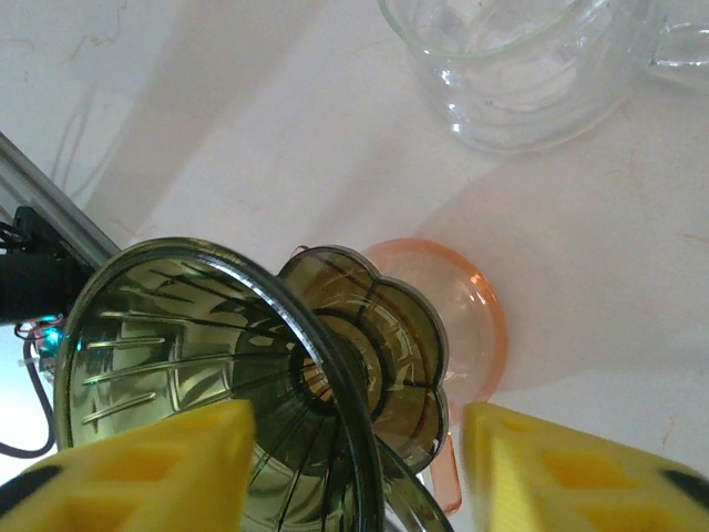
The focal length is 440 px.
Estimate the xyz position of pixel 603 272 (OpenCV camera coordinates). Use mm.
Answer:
(118, 3, 203)

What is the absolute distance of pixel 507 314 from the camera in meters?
0.224

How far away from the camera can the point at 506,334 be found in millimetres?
224

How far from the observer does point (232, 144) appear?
1.008 ft

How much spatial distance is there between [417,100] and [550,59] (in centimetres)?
6.8

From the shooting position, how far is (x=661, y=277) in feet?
0.629

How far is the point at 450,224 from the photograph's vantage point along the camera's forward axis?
0.236 m

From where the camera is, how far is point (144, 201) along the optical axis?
0.357 metres

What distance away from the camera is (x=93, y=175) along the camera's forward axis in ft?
1.277

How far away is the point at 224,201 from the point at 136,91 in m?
0.134

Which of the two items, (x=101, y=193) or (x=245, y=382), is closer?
(x=245, y=382)

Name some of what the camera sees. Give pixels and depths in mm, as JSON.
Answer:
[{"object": "dripper", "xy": [211, 377], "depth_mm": 147}]

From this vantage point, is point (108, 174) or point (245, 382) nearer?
point (245, 382)

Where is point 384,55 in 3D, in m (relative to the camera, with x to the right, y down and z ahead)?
(0.019, -0.120, 0.248)

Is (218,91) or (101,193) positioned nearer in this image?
(218,91)

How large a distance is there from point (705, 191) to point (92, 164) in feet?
1.442

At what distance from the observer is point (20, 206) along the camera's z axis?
0.440m

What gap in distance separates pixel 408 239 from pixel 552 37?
12.1 centimetres
